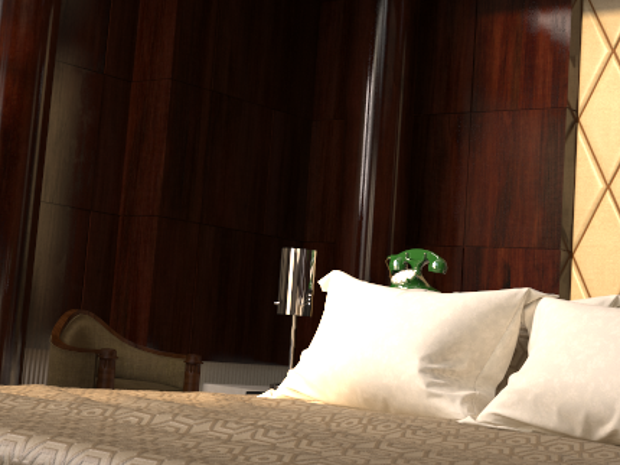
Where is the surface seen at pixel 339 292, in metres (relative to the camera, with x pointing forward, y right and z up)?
(2.82, 0.06, -0.13)

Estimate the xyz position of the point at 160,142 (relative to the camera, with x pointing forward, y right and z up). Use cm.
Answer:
(557, -65, 39)

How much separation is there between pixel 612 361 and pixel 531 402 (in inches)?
6.4

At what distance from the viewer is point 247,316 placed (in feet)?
19.8

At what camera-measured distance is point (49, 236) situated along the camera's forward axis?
534cm

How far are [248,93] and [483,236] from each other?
4.13 ft

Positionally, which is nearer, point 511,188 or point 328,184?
point 511,188

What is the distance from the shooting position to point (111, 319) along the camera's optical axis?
5626 mm

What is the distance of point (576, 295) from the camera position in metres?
5.61

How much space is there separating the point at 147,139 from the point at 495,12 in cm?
168

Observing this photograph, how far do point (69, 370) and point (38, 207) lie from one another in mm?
724

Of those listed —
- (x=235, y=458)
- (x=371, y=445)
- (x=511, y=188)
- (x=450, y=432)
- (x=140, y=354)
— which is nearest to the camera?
(x=235, y=458)

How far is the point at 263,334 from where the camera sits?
613 centimetres

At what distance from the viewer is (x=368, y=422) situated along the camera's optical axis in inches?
83.9

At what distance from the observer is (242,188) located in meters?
6.00

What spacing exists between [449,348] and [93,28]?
132 inches

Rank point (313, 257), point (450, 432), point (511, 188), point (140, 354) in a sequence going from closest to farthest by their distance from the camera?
point (450, 432) < point (313, 257) < point (140, 354) < point (511, 188)

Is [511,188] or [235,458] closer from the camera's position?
[235,458]

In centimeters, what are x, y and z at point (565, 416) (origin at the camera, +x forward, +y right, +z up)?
(237, 45, -32)

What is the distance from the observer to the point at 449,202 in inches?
233

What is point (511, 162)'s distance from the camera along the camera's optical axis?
5.75 metres

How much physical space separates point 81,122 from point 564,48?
6.95 feet

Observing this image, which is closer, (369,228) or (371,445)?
(371,445)
